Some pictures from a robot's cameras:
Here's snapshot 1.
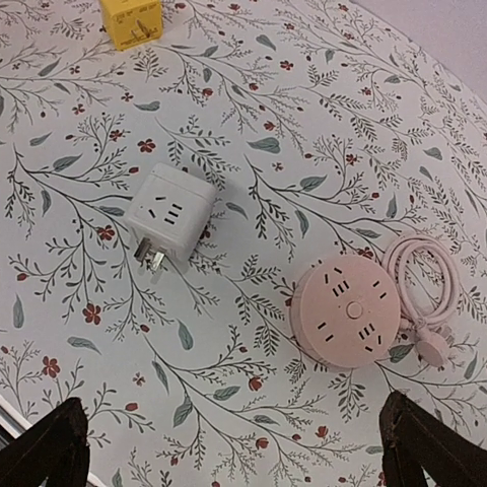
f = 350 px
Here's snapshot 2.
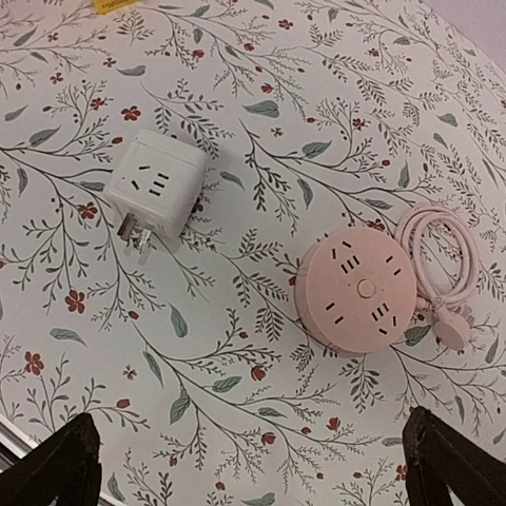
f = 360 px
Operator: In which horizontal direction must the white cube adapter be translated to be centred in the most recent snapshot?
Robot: right
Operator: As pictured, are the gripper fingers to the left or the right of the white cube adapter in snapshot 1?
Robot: right
